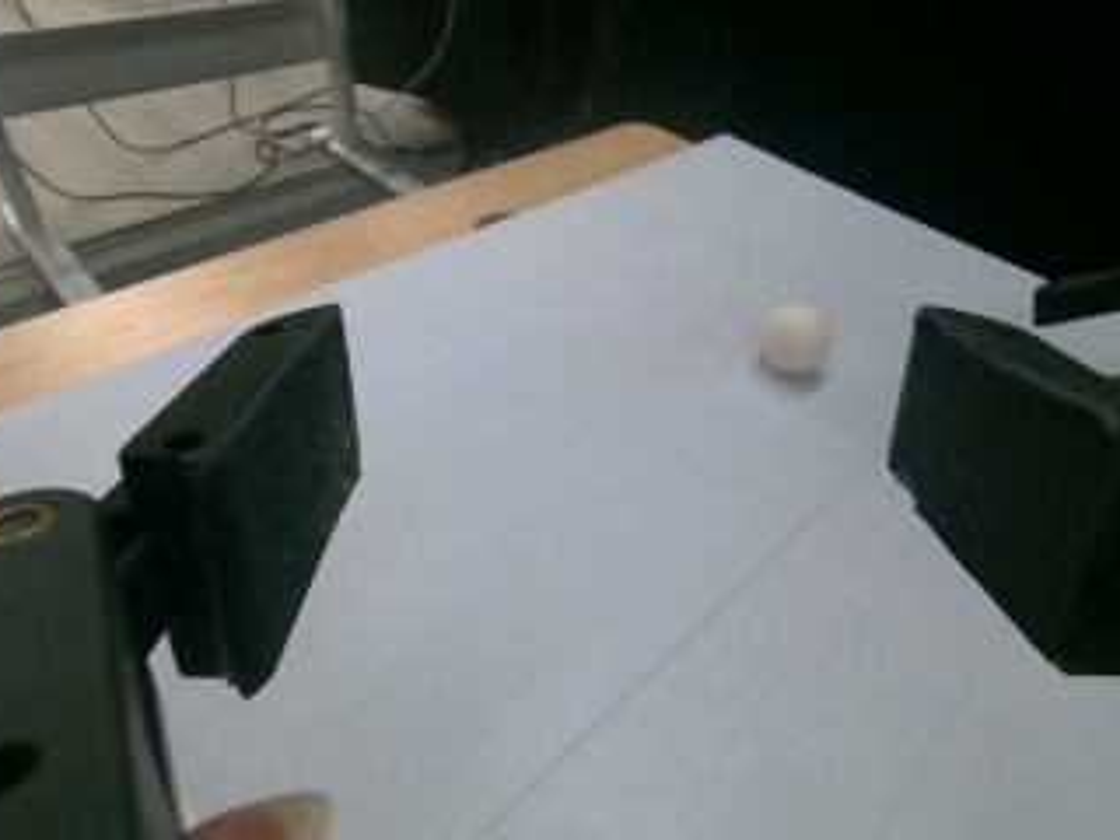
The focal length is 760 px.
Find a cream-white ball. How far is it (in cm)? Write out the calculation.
Position in the image: (796, 330)
Edge pixels: (787, 374), (804, 306)
Apparent span = sqrt((804 - 787)**2 + (374 - 306)**2) = 70 px
True span ~ 3.9 cm
Distance = focal length * true span / apparent span = 760 * 3.9 / 70 = 42.3 cm
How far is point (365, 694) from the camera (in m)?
0.27
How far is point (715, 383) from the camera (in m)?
0.43
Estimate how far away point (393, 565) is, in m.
0.32
